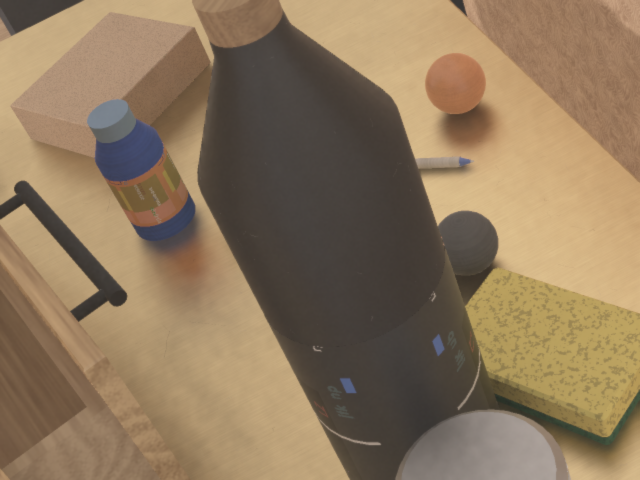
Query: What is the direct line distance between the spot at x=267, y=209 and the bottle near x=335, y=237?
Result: 29 millimeters
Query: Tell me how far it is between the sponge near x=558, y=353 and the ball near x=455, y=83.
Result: 245 millimeters
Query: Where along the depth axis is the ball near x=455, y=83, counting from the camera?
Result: 800 millimeters
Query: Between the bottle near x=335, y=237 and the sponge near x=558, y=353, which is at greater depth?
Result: the sponge
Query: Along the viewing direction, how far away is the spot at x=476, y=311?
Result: 664 millimeters
